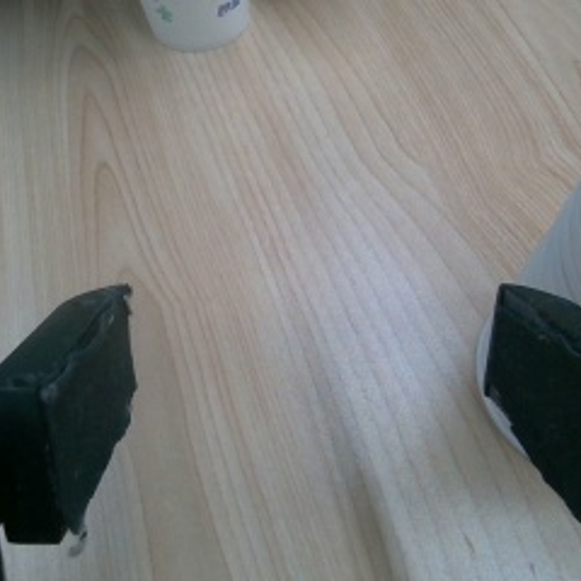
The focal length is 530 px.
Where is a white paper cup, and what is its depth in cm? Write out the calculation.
Pixel: (194, 25)
Edges: (151, 25), (245, 25)
Apparent size = 245 − 151 = 94 px
True size ≈ 4.8 cm
Distance = focal length × true size ÷ apparent size = 530 × 4.8 ÷ 94 = 27.1 cm
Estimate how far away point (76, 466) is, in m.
0.072
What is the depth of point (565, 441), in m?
0.078
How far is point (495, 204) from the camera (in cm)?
21.1
